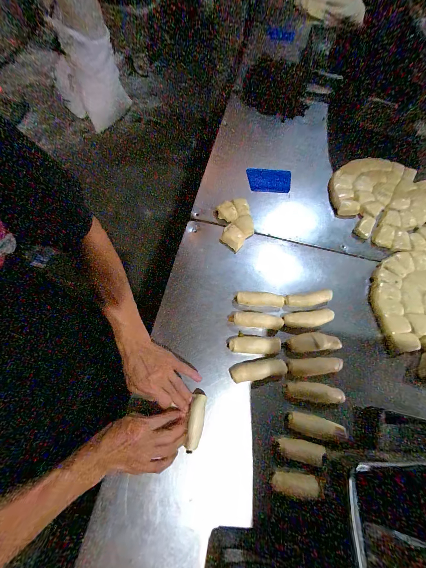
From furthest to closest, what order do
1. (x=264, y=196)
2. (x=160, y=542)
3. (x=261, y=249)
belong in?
(x=264, y=196) > (x=261, y=249) > (x=160, y=542)

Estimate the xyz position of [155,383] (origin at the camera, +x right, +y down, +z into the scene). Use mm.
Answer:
(-97, 168, 383)

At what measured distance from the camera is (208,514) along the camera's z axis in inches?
15.16

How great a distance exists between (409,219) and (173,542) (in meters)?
0.871

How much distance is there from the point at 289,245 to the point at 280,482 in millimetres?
493

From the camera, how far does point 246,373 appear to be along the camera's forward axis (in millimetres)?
439

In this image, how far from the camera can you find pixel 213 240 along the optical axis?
1.873 feet

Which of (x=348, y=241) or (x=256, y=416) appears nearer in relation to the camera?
(x=256, y=416)

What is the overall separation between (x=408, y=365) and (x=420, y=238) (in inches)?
13.71

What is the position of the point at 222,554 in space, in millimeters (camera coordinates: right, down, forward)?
(15, 424, 356)

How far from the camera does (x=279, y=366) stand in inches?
17.61

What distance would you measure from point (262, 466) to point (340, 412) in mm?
175

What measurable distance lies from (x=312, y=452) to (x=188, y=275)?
417mm

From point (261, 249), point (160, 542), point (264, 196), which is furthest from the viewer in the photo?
point (264, 196)

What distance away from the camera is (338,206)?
0.623 meters

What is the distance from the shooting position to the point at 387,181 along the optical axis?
700mm

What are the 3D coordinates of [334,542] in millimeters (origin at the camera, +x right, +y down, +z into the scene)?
(179, 381, 335)

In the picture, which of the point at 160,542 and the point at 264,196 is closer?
the point at 160,542

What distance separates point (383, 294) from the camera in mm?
530

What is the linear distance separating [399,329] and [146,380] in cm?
53.9

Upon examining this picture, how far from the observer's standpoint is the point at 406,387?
460 mm

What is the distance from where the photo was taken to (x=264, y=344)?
1.508ft
